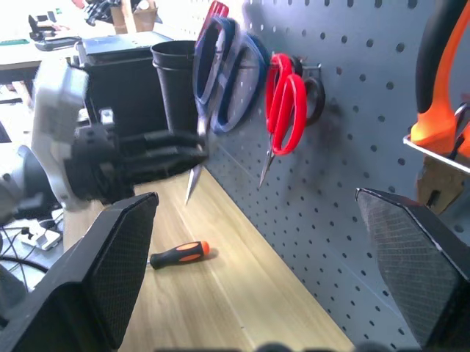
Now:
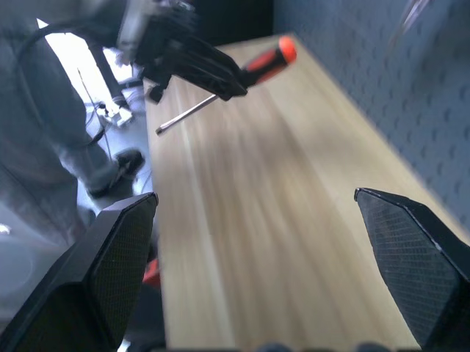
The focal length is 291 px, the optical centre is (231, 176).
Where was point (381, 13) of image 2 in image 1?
[254, 162]
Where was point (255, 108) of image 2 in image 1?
[169, 239]
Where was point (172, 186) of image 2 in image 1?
hidden
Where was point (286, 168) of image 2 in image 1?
[197, 299]
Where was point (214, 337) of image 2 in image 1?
out of view
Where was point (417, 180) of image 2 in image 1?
[309, 293]
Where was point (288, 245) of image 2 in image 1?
out of view
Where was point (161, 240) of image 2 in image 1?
out of view
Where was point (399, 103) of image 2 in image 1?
[282, 229]
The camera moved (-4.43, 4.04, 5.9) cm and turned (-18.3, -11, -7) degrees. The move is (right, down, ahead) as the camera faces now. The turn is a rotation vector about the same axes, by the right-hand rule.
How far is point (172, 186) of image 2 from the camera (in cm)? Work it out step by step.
Match in image 1: hidden, so can't triangulate
Depth by eye: about 33.8 cm
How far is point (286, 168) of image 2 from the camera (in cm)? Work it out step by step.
Match in image 1: (197, 299)
Lens distortion: small
Without the rotation = (197, 299) rotated by (18.3, 11, 7) degrees = (246, 198)
Parallax in x = 246 - 286 = -40 px
Pixels from centre = 246 - 231 = 15 px
Depth = (focal length * move right - pixels from centre * move ahead) / parallax = (291 * (-4.43) - 15 * 5.9) / (-40) = (-1289.13 - 88.5) / (-40) = -1377.63 / (-40) = 34.4 cm
